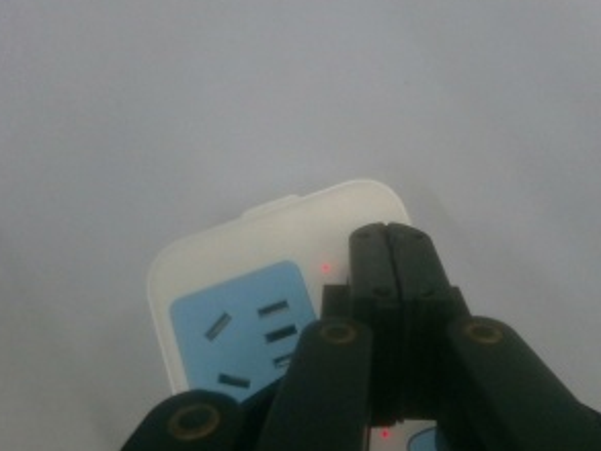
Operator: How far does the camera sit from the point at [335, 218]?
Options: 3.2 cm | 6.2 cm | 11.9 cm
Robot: 11.9 cm
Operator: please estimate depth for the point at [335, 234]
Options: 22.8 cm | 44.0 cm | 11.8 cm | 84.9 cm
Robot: 11.8 cm
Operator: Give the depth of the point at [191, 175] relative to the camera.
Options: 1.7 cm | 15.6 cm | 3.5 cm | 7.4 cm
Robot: 15.6 cm
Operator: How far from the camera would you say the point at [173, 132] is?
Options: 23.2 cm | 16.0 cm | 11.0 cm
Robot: 16.0 cm
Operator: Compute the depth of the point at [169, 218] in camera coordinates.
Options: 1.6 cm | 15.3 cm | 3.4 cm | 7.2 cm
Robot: 15.3 cm
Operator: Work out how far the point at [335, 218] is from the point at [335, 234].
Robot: 0.4 cm
